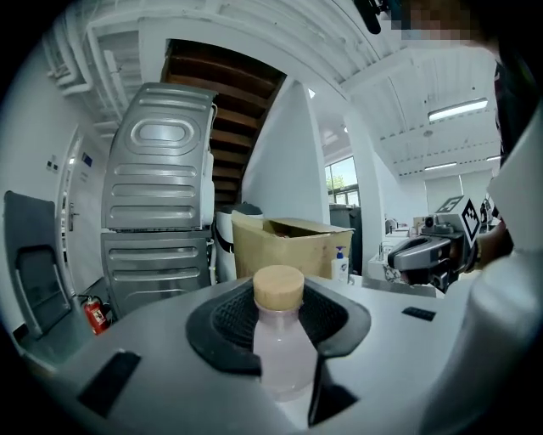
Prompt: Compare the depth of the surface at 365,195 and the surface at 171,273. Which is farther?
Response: the surface at 365,195

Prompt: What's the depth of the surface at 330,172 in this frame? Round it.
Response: 6.02 metres

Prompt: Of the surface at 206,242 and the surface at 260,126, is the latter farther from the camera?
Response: yes

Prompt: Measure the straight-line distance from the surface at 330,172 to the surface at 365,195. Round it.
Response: 5.36 metres

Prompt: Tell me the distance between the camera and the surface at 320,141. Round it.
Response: 1.01 metres

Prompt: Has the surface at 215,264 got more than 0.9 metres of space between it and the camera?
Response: no

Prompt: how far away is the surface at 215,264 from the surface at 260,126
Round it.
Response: 1.64 metres

